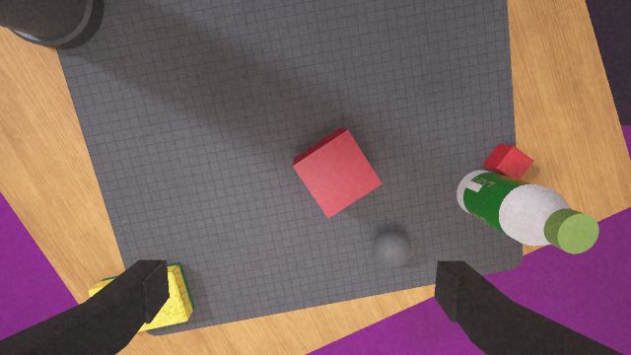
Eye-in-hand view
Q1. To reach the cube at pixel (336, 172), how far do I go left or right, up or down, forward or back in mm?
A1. right by 28 / up by 8 / forward by 170

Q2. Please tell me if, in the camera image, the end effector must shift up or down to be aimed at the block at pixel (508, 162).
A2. up

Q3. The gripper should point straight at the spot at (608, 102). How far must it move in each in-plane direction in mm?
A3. right by 324 / up by 71

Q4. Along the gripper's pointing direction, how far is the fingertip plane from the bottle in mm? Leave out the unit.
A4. 129

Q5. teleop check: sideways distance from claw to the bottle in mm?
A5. right by 175

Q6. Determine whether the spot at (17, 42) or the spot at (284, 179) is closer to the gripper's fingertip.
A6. spot at (284, 179)

